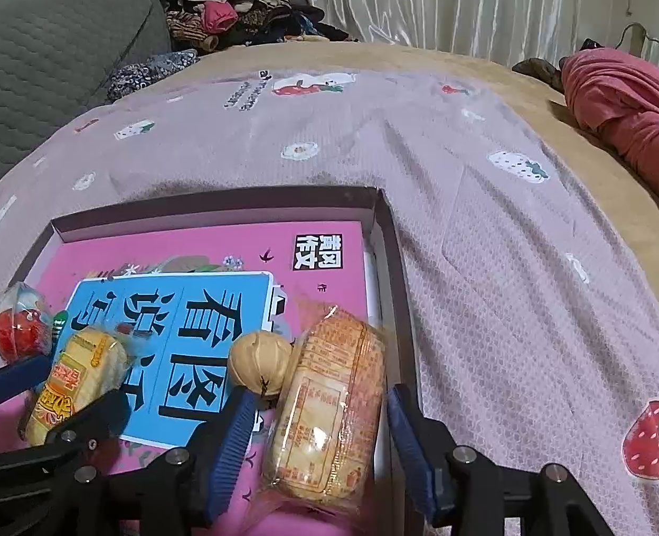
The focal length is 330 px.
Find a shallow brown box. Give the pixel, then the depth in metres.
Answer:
[221,201], 0.230 metres

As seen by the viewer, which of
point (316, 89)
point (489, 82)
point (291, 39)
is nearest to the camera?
point (316, 89)

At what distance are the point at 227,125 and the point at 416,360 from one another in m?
0.365

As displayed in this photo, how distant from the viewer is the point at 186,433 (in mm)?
134

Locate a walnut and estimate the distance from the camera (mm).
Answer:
[261,357], 135 mm

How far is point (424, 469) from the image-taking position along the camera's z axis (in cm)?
6.9

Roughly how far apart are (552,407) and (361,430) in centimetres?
11.4

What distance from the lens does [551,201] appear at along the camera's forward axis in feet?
0.864

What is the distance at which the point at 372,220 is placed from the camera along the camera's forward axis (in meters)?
0.225

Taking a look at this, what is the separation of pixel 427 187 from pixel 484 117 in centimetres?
26.4

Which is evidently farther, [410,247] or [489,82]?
[489,82]

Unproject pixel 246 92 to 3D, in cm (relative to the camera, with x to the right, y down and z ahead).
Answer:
(-13.8, -30.5, 48.6)

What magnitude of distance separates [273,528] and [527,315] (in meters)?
0.186

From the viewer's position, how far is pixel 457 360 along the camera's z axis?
15.8cm

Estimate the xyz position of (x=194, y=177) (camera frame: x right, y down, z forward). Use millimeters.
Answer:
(-125, -87, 277)

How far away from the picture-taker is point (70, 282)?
208mm

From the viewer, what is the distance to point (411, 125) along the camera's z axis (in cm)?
34.7

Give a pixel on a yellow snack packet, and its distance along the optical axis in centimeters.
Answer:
(84, 362), 12.7 centimeters

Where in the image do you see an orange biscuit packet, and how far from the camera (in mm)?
[327,415], 108 mm

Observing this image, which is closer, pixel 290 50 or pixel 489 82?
pixel 489 82

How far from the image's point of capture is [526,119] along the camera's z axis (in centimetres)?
46.6
